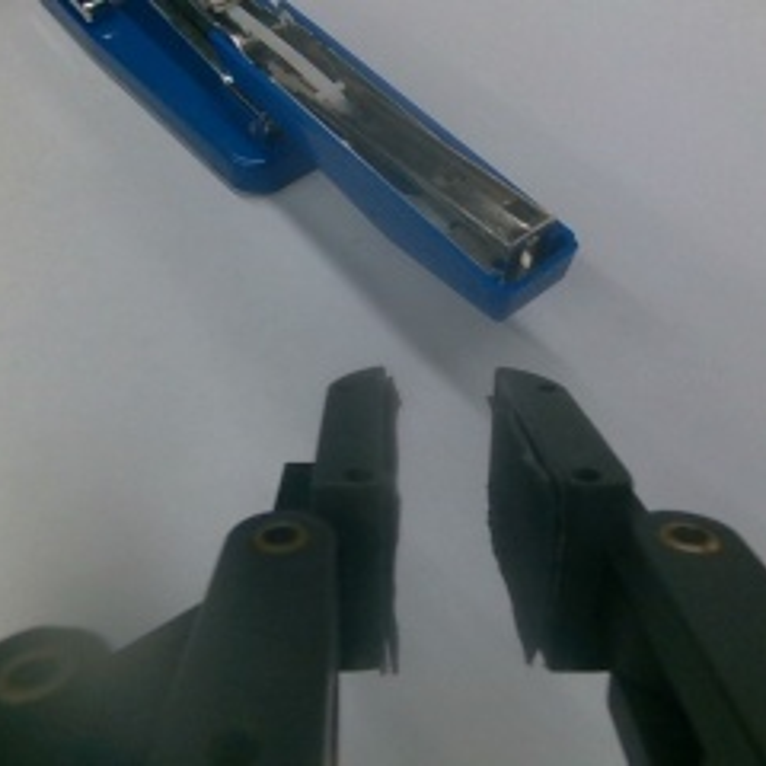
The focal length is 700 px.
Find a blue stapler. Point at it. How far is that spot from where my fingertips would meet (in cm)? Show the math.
Where the fingertips would meet: at (433, 422), depth ≈ 11.2 cm
Blue stapler: at (269, 100), depth ≈ 18.0 cm
Forward = object depth − fingertip depth = 18.0 − 11.2 = 6.8 cm
Right of the fingertips ≈ -3.7 cm
Down from the fingertips ≈ -8.0 cm
Total distance = √(forward² + right² + down²) = √(6.8² + (-3.7)² + (-8.0)²) = 11.1 cm
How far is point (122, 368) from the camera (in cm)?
17.2
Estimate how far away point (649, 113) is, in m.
0.22
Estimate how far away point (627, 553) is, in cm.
7.0
